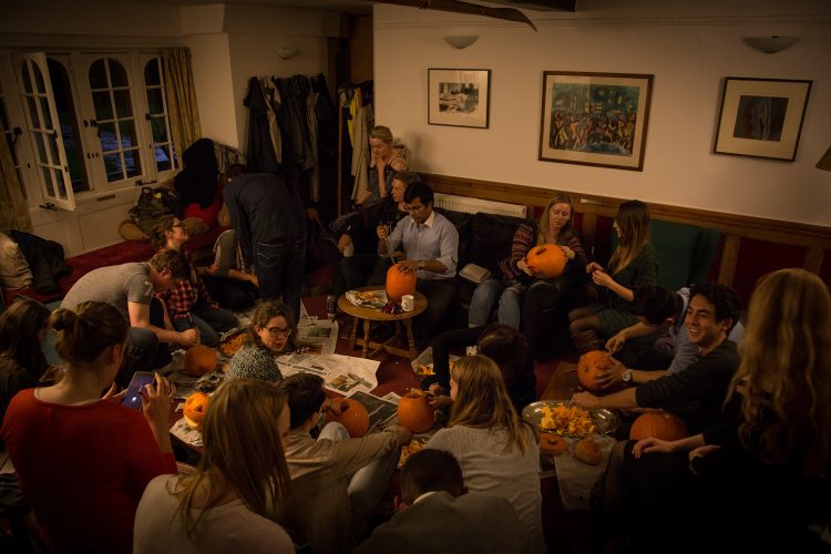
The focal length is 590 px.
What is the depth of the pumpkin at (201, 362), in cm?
380.7
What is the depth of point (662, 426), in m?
2.725
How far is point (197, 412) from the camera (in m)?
3.139
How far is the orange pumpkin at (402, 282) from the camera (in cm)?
429.3
